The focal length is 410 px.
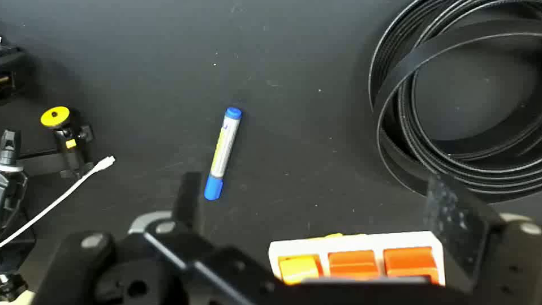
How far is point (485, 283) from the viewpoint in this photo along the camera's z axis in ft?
0.301

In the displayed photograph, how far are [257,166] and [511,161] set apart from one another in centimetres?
27.0

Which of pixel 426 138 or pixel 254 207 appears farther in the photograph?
pixel 254 207

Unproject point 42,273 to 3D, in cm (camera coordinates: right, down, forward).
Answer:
(-37.9, 20.0, 66.9)

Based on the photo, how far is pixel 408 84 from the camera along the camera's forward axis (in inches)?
15.84

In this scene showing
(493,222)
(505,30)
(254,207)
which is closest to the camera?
(493,222)

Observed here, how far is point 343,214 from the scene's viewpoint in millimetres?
535

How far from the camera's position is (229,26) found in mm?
445

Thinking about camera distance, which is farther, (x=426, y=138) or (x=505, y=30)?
(x=426, y=138)

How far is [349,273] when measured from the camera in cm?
53.9

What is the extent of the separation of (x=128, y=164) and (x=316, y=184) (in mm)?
250

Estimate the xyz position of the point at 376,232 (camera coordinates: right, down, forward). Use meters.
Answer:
(0.133, 0.101, 0.541)

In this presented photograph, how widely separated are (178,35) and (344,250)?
33.4 cm

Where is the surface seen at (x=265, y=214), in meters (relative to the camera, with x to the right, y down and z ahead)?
(-0.008, 0.082, 0.552)

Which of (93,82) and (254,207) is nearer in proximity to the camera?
(93,82)

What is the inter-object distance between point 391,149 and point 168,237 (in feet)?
1.216

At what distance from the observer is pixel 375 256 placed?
53.5cm

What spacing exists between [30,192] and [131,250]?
0.576 meters

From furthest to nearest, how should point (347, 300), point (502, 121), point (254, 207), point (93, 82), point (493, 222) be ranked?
point (254, 207) → point (93, 82) → point (502, 121) → point (493, 222) → point (347, 300)

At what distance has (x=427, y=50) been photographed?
0.367 metres

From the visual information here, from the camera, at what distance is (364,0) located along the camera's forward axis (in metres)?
0.417

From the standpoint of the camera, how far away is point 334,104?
0.471m

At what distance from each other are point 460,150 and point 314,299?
0.416 m
